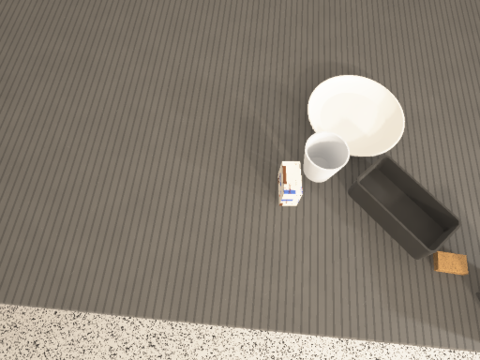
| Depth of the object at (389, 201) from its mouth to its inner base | 1.9 in |
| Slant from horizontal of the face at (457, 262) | 0° |
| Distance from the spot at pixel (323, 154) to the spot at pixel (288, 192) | 5.3 in |
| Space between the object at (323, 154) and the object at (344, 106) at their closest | 0.6 in |
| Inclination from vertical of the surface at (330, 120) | 90° |
